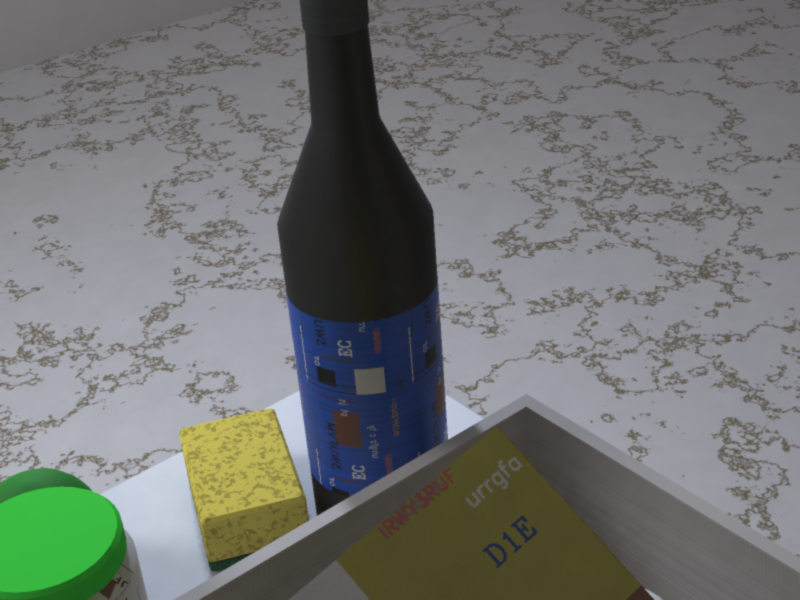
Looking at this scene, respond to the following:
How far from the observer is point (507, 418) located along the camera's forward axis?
67.0cm

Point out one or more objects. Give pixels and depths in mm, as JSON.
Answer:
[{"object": "sponge", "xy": [242, 485], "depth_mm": 698}]

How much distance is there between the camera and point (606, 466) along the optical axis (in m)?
0.64

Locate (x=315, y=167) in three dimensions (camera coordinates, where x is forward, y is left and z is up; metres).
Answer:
(0.597, 0.039, 0.061)

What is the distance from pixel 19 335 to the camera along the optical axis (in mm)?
2233

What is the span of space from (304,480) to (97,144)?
2.26 metres

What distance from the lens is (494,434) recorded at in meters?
0.48

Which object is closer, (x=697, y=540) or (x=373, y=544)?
(x=373, y=544)

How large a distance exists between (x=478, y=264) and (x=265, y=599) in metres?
1.75

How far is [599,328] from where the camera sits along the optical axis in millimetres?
2127

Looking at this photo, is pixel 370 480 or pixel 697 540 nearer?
pixel 697 540

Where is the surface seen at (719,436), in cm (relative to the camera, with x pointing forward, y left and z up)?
(187.0, -45.9, -19.6)

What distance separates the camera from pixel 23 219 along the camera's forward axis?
102.44 inches

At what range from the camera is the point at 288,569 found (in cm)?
60.4

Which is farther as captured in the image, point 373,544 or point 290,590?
point 290,590

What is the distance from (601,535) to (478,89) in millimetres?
2408

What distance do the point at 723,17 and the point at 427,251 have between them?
112.55 inches

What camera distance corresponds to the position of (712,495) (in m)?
1.76
